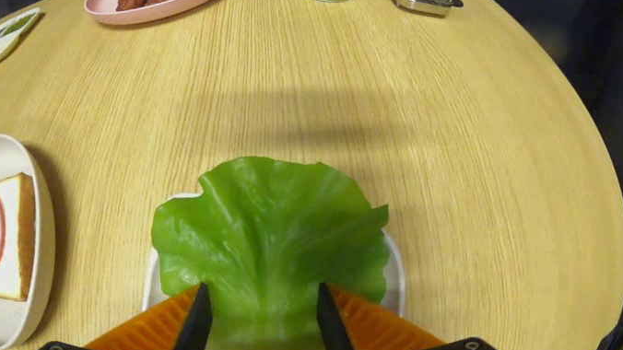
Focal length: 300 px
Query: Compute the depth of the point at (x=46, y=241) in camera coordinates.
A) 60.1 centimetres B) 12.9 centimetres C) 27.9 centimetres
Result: B
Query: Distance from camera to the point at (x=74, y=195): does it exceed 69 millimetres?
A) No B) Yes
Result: B
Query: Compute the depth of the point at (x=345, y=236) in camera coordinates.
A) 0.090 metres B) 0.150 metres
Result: B
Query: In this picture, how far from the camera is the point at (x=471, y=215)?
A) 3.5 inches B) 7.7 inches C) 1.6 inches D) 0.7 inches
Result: B
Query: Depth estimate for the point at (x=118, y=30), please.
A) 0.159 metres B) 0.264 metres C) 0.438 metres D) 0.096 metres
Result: B
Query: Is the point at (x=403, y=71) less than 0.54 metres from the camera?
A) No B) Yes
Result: B
